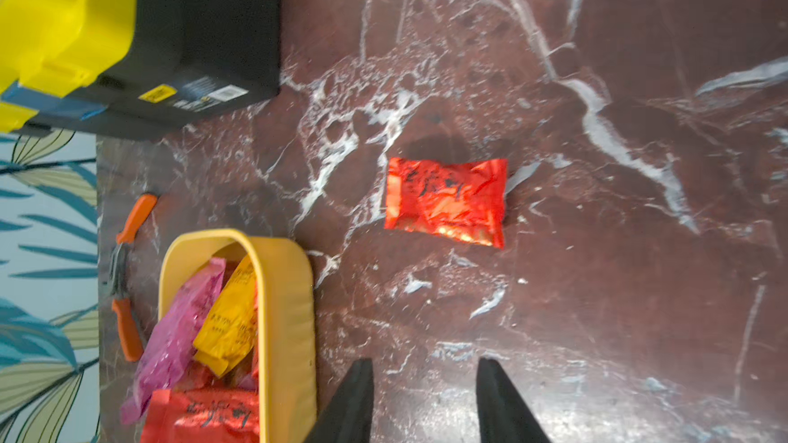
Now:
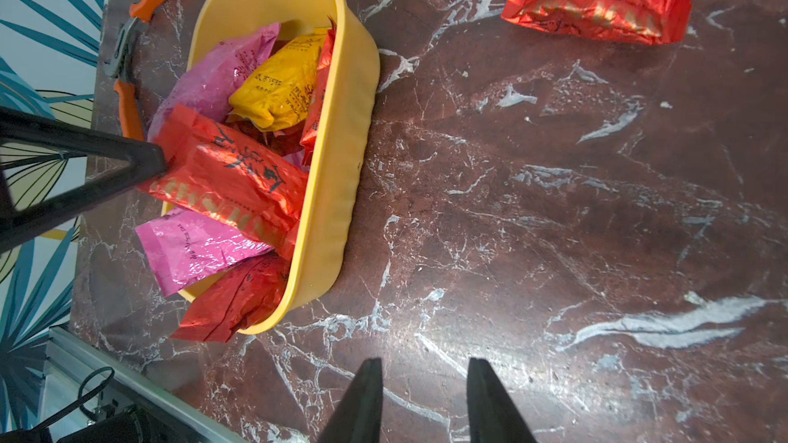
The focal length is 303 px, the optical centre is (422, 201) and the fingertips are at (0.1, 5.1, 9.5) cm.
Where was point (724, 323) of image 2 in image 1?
out of view
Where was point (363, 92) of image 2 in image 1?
[297, 305]
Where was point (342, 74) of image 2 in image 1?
[271, 308]
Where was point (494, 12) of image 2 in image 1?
[384, 214]
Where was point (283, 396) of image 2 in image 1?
out of view
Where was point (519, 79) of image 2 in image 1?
[414, 268]
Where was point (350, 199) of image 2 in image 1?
[311, 395]
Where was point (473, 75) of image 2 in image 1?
[381, 267]
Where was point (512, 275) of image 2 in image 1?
out of view
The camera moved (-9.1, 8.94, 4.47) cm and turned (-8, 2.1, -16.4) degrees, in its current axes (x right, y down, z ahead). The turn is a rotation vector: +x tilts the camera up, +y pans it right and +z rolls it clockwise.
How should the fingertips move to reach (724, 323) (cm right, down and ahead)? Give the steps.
In image 1: out of view, so can't triangulate
Depth by eye ≈ 15.7 cm
Right of the camera ≈ 15.7 cm
Down from the camera ≈ 5.9 cm
Offset = (right, down, depth) - fingertips = (15.7, 5.9, 15.7) - (0.1, 5.1, 9.5) = (15.6, 0.8, 6.2) cm
Would the fingertips close on that exact spot? no
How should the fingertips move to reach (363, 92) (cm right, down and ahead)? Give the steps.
In image 1: (297, 305)
Lens distortion: small, but non-square pixels can throw off triangulation
Depth by eye ≈ 22.8 cm
Right of the camera ≈ -4.5 cm
Down from the camera ≈ -7.6 cm
Offset = (right, down, depth) - fingertips = (-4.5, -7.6, 22.8) - (0.1, 5.1, 9.5) = (-4.6, -12.7, 13.3) cm
Would the fingertips close on that exact spot? no
